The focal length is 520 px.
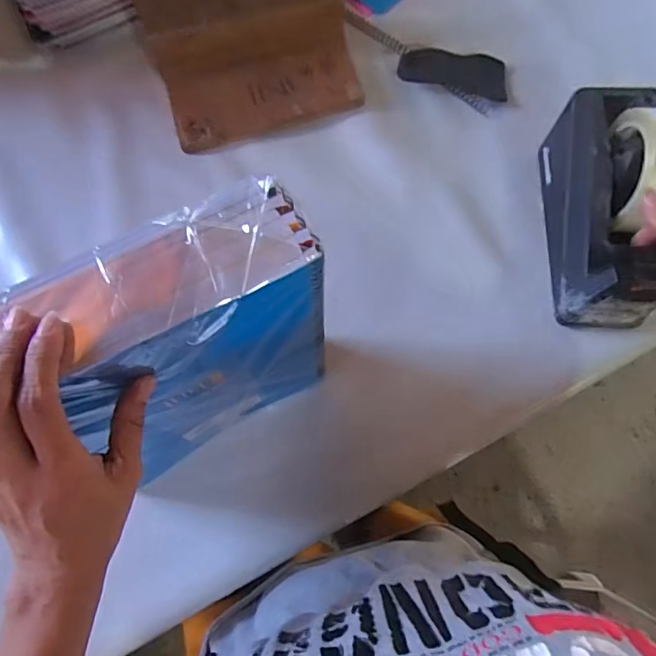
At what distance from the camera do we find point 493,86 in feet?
1.937

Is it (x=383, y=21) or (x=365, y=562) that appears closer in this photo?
(x=365, y=562)

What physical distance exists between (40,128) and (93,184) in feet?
0.301

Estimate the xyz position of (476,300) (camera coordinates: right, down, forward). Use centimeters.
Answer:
(14.5, -2.5, 52.1)

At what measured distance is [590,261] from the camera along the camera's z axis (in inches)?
18.35

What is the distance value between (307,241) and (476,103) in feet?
1.368

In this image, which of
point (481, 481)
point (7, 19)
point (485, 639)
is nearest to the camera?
point (485, 639)

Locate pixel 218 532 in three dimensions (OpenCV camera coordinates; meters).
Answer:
(-0.101, 0.188, 0.461)

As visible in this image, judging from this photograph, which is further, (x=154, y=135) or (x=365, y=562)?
(x=154, y=135)

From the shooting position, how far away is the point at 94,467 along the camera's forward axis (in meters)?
0.254

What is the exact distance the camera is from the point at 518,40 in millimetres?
618

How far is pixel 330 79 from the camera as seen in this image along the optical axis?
1.879 feet

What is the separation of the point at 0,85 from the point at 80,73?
88 millimetres

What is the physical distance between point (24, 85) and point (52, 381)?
1.674ft

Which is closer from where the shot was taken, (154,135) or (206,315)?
(206,315)

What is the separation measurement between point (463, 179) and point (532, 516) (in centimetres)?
92.0

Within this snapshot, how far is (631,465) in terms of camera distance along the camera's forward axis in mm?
1252

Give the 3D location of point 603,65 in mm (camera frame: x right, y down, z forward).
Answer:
(304, -289, 608)

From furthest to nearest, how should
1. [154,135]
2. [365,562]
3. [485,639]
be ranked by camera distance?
[154,135] → [365,562] → [485,639]

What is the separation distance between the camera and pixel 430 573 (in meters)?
0.305

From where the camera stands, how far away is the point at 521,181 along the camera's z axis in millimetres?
557

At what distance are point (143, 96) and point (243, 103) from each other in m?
0.115

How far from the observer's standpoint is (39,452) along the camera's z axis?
23.1cm
